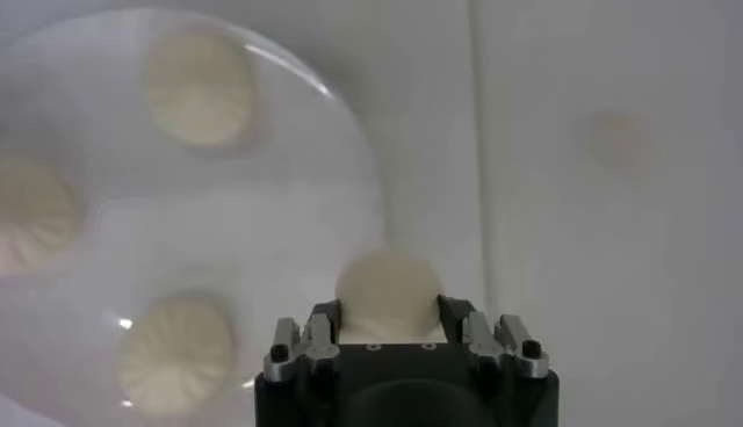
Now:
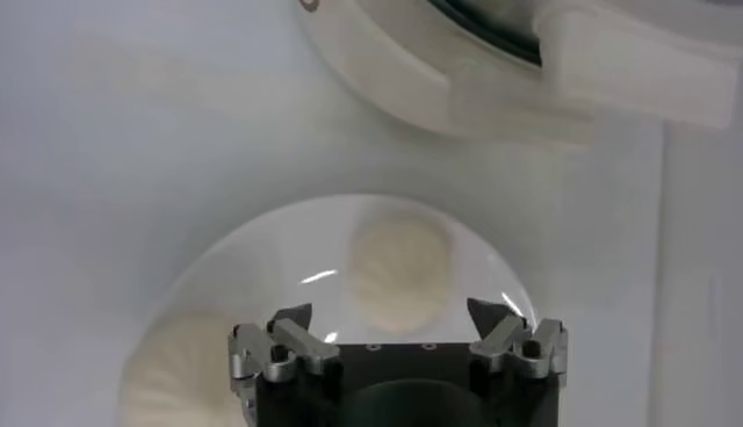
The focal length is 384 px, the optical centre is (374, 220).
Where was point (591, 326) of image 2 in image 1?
[417, 127]
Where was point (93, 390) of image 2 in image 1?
out of view
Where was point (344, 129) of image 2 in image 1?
out of view
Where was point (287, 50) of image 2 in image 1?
out of view
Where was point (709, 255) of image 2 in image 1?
[519, 49]
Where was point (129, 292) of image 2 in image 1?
out of view
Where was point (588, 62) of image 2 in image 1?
out of view
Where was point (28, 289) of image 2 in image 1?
out of view
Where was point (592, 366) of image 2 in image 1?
[423, 162]
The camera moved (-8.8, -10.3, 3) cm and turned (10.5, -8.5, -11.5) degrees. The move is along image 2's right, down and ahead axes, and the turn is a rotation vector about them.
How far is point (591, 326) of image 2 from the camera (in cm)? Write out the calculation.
Match in image 1: (417, 127)
Lens distortion: small
With the camera's turn undone = (417, 127) rotated by (-10.5, 8.5, 11.5) degrees = (485, 213)
Disparity in y = 213 - 326 = -113 px
Pixels from centre = 213 - 220 = -7 px
Depth = (focal length * move down - pixels from centre * move ahead) / disparity = (384 * (-10.3) - (-7) * 3) / (-113) = (-3955.2 - (-21)) / (-113) = -3934.2 / (-113) = 34.8 cm
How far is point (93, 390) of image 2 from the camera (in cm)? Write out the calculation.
Match in image 1: out of view, so can't triangulate
Depth by eye ≈ 25.1 cm
